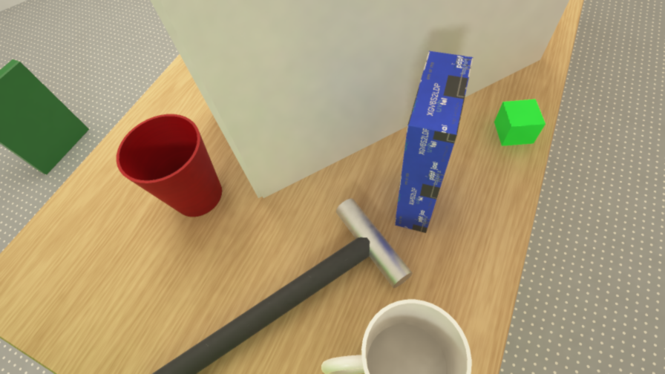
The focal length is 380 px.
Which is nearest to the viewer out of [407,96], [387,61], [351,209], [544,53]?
[387,61]

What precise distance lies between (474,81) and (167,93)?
0.465 meters

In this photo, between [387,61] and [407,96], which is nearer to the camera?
[387,61]

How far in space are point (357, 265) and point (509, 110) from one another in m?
0.269

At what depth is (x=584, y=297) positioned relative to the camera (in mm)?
1159

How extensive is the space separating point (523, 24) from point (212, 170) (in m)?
0.425

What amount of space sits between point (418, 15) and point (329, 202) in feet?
0.761

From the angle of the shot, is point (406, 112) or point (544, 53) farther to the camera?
point (544, 53)

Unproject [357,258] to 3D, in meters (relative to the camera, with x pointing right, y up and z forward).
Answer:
(0.027, -0.078, 0.413)

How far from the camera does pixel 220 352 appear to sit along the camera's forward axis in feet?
1.238

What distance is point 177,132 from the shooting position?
0.445 m

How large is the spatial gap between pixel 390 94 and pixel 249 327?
0.996 ft

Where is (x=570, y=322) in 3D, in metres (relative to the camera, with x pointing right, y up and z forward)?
(0.712, -0.406, 1.128)

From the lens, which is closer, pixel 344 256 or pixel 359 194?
pixel 344 256

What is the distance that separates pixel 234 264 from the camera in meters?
0.444

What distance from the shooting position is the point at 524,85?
1.774 ft

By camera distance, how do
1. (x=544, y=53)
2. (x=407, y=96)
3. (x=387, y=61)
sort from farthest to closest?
1. (x=544, y=53)
2. (x=407, y=96)
3. (x=387, y=61)

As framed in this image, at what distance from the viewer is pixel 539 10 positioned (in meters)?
0.465

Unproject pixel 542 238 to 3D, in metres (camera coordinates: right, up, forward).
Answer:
(0.703, -0.173, 1.264)

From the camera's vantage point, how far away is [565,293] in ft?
3.840

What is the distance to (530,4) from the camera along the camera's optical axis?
44.7 centimetres

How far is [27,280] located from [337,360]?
40.4 cm

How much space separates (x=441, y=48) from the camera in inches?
16.90
